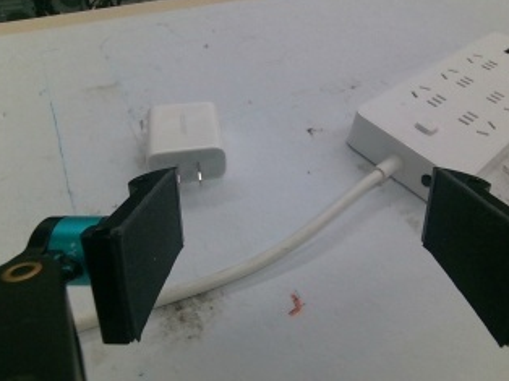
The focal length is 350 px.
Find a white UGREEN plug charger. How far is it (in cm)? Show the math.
Pixel: (185, 138)
Opposite edges: (148, 141), (221, 141)
Size in the image = 221 - 148 = 73 px
Real size: about 4.3 cm
Distance = focal length * real size / size in the image = 350 * 4.3 / 73 = 20.6 cm
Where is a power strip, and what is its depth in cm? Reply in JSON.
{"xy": [449, 120], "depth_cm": 23.5}
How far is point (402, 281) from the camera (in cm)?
18.3
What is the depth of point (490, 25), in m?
0.44
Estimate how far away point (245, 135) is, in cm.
25.8
